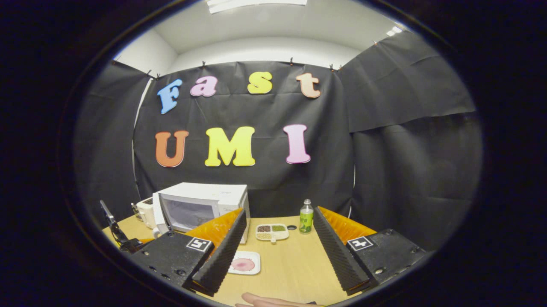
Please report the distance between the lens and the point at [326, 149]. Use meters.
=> 0.945 m from the camera.
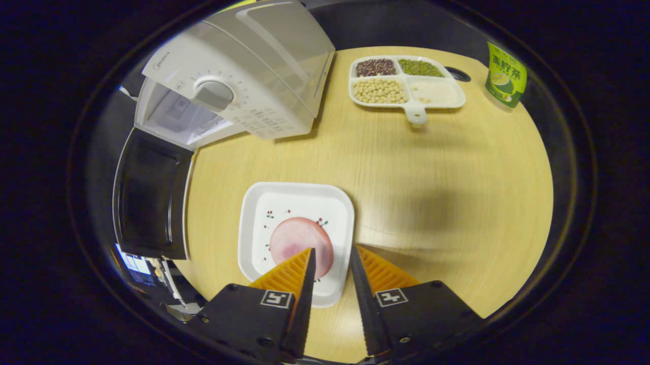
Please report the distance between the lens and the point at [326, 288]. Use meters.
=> 0.148 m from the camera.
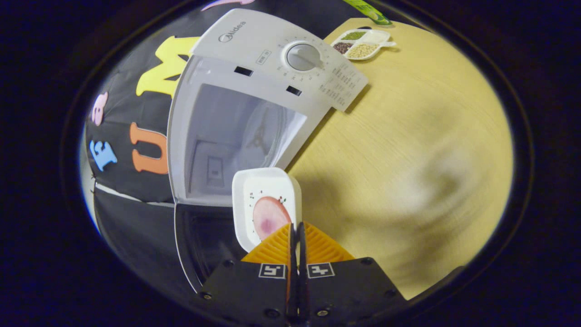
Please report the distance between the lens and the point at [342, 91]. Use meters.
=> 0.168 m from the camera.
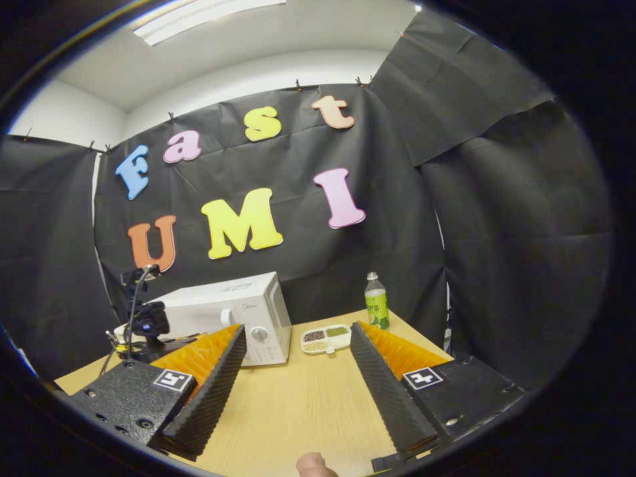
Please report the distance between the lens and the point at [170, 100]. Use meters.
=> 1.014 m from the camera.
